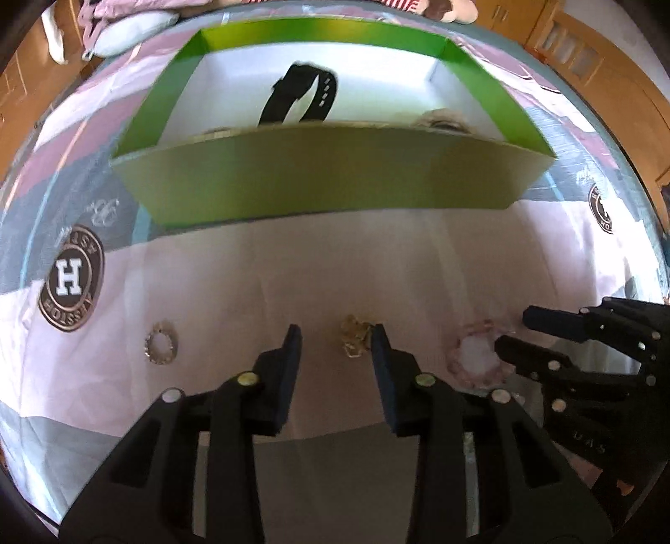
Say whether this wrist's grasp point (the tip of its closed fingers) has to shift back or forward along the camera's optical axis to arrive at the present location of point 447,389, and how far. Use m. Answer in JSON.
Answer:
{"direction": "back", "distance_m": 0.060}

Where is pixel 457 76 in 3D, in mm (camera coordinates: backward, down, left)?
(-198, -205, -132)

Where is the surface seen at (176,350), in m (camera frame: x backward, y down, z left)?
(-0.121, 0.048, 0.090)

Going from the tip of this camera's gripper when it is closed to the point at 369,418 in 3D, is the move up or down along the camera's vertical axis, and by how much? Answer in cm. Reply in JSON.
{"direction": "down", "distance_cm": 4.7}

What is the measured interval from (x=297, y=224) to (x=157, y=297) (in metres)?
0.100

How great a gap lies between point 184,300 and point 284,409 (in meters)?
0.096

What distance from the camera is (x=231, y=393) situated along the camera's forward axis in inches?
2.69

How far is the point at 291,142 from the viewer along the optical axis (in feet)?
0.330

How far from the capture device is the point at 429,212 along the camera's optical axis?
6.79 inches

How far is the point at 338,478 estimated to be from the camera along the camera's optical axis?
0.106 m

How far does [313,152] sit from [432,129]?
0.057 metres

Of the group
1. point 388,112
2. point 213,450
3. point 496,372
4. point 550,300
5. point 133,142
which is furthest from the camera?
point 388,112

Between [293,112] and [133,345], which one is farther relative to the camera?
[293,112]

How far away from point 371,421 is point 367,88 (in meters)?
0.290

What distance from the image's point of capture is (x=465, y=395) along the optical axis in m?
0.072

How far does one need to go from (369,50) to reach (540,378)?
0.324 m

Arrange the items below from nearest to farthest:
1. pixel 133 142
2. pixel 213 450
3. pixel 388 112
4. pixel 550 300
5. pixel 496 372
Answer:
1. pixel 213 450
2. pixel 133 142
3. pixel 496 372
4. pixel 550 300
5. pixel 388 112

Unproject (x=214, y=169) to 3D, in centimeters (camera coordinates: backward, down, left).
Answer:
(-10.6, -4.6, 5.7)

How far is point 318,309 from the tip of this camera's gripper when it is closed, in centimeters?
1.7

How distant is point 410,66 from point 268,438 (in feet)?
1.208

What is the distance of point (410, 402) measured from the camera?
70 mm

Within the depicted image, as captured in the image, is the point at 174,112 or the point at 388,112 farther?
the point at 388,112

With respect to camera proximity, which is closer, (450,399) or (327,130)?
(450,399)

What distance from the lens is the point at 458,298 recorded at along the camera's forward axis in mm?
151

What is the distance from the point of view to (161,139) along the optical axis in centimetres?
12.9

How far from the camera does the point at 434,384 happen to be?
7.3 centimetres

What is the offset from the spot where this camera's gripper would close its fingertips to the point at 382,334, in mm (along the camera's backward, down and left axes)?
(21, -5, -21)
